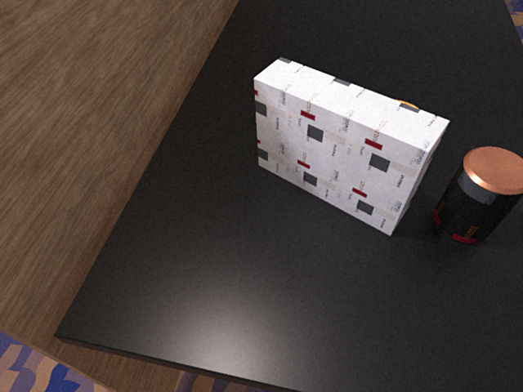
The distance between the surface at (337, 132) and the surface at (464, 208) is 18.0 cm.
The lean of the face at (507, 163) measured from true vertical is 90°.
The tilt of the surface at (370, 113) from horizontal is 0°.
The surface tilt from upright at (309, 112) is 0°.
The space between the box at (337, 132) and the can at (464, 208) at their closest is 3.4 cm.
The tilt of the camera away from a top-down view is 38°.
